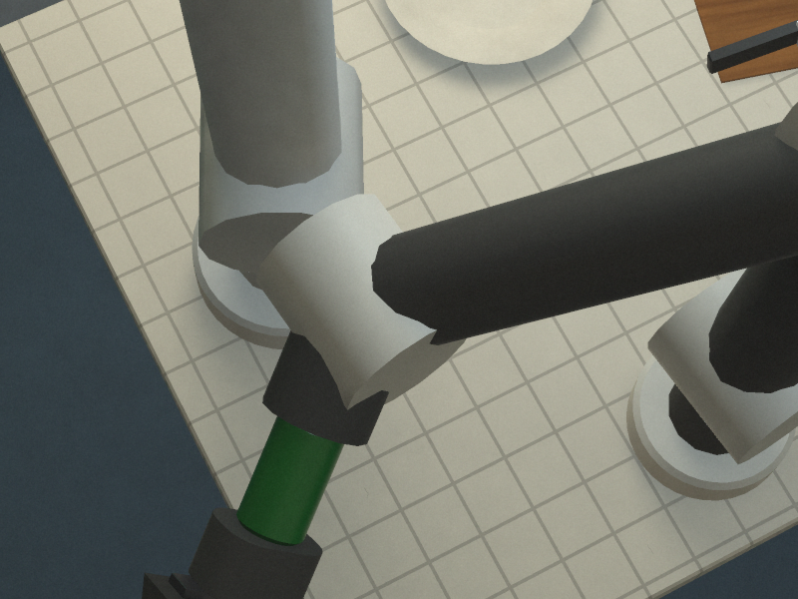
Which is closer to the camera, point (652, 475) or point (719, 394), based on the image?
point (719, 394)

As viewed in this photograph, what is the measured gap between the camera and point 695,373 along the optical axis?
1020mm

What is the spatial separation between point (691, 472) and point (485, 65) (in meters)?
0.335

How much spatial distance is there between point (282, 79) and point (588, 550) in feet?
1.373

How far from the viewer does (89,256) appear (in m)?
1.840

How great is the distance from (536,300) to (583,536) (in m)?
0.308

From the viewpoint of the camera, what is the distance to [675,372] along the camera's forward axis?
1036 millimetres

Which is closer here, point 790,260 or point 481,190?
point 790,260

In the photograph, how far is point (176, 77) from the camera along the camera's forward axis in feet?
4.063

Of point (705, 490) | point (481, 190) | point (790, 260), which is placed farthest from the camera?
point (481, 190)

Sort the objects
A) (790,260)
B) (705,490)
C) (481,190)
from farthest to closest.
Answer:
(481,190), (705,490), (790,260)

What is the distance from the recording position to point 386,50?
1.251m

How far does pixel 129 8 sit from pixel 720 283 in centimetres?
49.4

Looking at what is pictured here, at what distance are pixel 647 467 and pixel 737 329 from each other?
0.202m

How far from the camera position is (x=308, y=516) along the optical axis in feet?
3.121

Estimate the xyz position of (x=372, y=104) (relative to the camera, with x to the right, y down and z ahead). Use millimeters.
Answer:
(-19, -138, 1236)

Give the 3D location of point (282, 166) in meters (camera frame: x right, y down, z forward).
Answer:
(-0.064, -0.073, 0.958)

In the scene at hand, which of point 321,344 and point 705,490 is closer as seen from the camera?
point 321,344

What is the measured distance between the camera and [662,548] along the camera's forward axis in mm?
1130

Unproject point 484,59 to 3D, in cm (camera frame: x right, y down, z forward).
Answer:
(6.0, -17.0, 123.4)

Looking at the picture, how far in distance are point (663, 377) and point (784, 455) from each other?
0.300 feet

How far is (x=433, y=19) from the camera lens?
1.250 m

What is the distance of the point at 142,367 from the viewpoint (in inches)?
70.79
